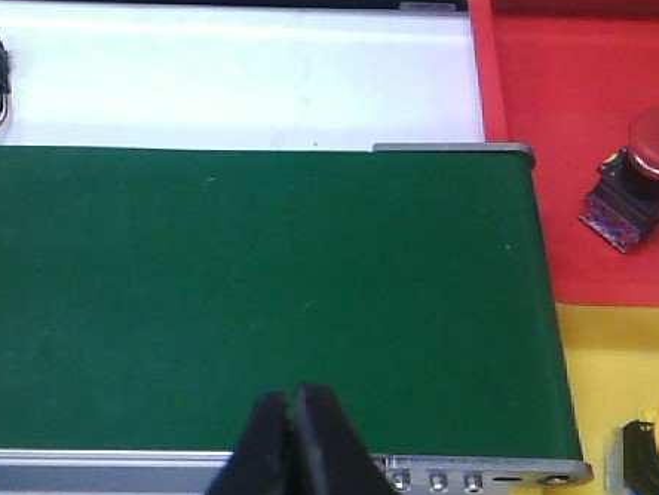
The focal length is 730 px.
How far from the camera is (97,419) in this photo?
0.29 metres

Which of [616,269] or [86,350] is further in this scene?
[616,269]

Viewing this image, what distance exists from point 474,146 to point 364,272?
89mm

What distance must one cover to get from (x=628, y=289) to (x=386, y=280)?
13.1cm

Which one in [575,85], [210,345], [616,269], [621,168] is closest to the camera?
[210,345]

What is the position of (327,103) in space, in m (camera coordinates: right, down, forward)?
(-0.002, -0.091, 0.464)

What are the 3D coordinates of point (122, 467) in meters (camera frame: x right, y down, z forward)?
(-0.083, 0.088, 0.291)

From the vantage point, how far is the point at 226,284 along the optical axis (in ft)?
1.05

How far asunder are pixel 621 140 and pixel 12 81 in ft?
1.26

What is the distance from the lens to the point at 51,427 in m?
0.29

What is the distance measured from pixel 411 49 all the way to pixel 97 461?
331mm

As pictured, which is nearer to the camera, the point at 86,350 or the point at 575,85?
the point at 86,350

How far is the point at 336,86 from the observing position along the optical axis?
0.47 m

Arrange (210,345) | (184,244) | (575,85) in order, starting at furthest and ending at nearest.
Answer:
1. (575,85)
2. (184,244)
3. (210,345)

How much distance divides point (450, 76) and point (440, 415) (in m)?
0.26

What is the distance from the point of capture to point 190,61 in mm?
478

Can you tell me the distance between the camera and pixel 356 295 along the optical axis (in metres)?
0.32

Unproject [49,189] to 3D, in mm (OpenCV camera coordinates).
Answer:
(-132, -27, 340)

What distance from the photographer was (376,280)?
32.6 centimetres

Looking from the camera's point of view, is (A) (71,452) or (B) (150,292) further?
(B) (150,292)

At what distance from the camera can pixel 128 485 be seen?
1.064 feet

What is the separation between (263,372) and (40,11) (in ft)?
1.10

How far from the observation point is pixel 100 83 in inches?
18.29
